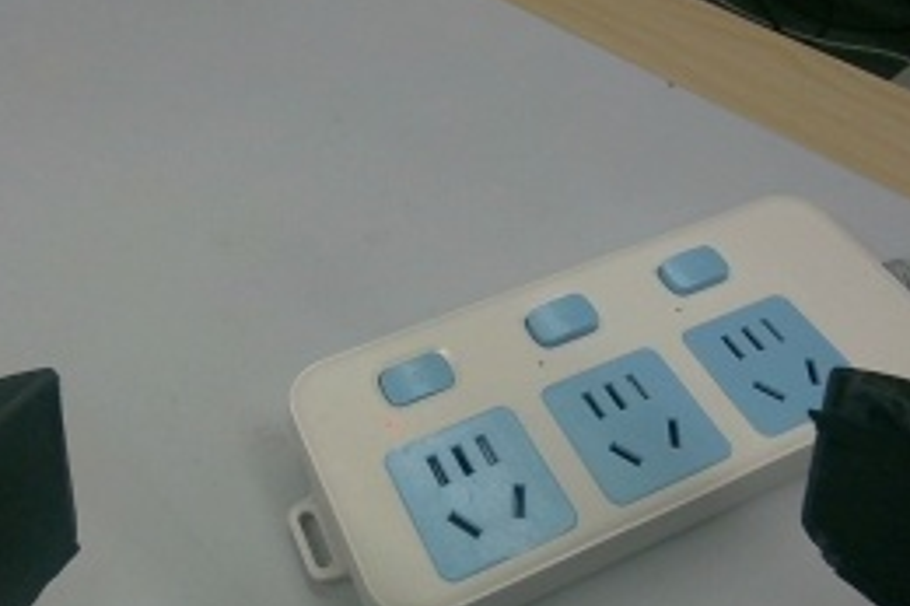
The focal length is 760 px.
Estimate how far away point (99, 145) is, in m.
0.288
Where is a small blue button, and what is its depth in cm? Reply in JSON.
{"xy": [565, 320], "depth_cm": 19.5}
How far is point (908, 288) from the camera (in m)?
0.203
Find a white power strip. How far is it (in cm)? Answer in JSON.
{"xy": [533, 432], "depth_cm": 18.0}
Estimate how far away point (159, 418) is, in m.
0.218
